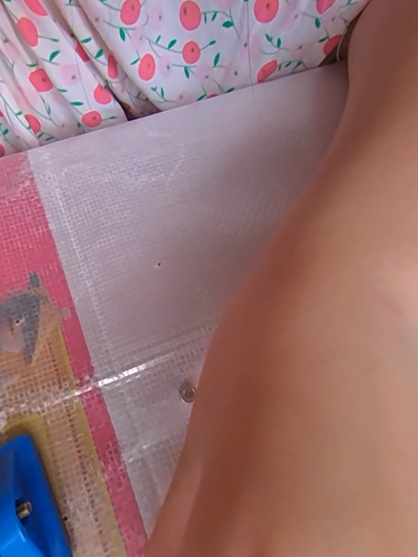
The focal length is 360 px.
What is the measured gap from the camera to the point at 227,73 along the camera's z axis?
22.1cm

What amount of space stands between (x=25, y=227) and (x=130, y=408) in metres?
0.10

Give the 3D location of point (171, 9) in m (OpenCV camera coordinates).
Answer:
(-0.021, -0.154, 0.198)

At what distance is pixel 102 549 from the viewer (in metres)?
0.12

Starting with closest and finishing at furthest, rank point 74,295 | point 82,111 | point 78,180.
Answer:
1. point 74,295
2. point 78,180
3. point 82,111

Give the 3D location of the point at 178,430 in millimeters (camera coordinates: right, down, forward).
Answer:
(-12, 57, 134)

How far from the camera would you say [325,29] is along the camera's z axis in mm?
202

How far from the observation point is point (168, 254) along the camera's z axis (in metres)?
0.16

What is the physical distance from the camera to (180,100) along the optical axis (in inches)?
9.12

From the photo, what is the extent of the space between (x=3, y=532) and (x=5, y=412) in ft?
0.13

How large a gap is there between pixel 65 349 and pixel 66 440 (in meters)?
0.03

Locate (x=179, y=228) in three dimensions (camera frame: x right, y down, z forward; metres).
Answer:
(-0.014, -0.023, 0.163)

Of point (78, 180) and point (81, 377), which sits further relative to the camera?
point (78, 180)

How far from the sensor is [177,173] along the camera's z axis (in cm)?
17.6

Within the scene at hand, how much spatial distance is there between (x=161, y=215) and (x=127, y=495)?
0.370 ft

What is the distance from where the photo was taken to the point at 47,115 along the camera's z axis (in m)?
0.20

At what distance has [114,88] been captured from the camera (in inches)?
8.62

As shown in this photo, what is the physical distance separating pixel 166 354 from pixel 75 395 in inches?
1.46

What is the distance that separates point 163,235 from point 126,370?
0.200 ft

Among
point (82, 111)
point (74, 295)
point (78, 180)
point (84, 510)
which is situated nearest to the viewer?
point (84, 510)

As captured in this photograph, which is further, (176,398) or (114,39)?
(114,39)

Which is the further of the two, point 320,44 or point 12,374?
point 320,44

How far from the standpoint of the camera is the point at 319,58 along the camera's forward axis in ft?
0.71
